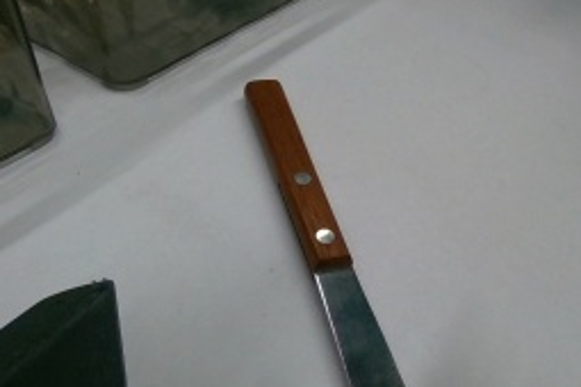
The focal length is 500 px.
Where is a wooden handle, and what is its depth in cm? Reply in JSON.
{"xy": [304, 194], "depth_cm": 16.7}
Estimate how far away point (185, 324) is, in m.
0.14
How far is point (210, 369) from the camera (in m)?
0.13
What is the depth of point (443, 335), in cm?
15.1
